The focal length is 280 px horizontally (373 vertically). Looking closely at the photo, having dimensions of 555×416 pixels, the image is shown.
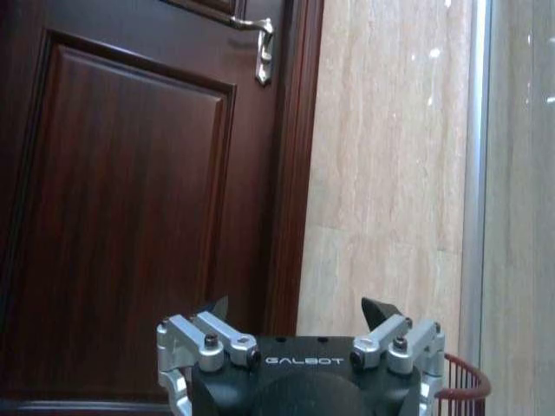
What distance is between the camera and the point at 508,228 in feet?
2.876

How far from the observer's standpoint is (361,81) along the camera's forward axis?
2.535 ft

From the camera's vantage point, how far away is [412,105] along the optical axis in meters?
0.815

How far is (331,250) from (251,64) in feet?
1.463

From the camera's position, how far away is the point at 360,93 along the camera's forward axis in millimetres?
769

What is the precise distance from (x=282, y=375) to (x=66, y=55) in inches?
32.46

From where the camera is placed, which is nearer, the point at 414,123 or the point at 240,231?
the point at 240,231

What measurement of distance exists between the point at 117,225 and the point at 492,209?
1050mm

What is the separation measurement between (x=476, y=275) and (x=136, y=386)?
91.0cm

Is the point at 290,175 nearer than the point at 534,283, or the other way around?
the point at 290,175

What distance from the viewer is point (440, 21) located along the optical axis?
2.860 feet

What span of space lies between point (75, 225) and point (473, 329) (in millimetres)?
1026

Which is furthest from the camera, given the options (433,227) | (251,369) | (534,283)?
(534,283)

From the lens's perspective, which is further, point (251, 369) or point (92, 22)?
point (92, 22)

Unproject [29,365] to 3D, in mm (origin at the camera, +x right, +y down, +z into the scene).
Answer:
(-554, 252, 609)

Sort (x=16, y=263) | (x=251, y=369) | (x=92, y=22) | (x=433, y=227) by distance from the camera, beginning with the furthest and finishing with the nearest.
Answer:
(x=433, y=227) → (x=92, y=22) → (x=16, y=263) → (x=251, y=369)

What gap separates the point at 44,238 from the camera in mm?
630

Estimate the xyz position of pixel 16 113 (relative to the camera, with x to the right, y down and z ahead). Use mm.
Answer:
(-600, -165, 630)

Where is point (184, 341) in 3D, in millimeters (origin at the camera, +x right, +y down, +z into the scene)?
(-51, 50, 143)

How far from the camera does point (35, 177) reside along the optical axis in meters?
0.633

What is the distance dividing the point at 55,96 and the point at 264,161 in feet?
1.675

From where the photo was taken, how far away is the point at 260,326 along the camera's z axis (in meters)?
0.665

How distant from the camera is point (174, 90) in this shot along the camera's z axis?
0.733 metres
